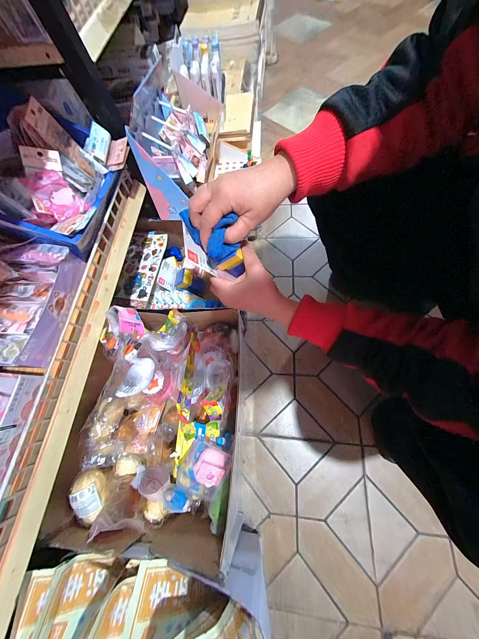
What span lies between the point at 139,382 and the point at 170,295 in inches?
9.49

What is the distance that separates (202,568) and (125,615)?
0.11 metres

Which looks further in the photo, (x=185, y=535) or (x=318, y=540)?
(x=318, y=540)

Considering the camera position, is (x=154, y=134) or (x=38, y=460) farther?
(x=154, y=134)

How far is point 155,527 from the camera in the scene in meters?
0.38

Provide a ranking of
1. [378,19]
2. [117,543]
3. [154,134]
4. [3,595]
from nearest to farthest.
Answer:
[3,595] → [117,543] → [154,134] → [378,19]

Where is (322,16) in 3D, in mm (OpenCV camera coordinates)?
(455, -1670, 1158)

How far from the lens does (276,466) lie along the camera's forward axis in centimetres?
49.0

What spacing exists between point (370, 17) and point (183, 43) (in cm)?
135.3

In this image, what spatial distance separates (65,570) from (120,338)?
0.34 metres

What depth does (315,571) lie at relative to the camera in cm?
42.3

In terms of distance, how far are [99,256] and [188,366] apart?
0.911 feet

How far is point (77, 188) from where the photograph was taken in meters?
0.39

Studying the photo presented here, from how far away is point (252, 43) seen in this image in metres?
0.65

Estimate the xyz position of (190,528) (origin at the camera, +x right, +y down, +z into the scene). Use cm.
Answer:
(-9.1, 39.0, 39.3)

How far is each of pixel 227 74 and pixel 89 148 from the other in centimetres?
57.0

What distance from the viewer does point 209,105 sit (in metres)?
0.55

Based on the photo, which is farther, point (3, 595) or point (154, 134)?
point (154, 134)

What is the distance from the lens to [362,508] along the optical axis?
1.492 ft

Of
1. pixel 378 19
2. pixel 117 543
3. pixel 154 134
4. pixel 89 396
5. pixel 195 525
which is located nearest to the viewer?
pixel 117 543

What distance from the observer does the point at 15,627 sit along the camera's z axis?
0.27m

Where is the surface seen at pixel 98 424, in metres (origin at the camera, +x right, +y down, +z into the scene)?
(-0.286, 0.214, 0.428)

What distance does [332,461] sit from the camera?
1.587ft
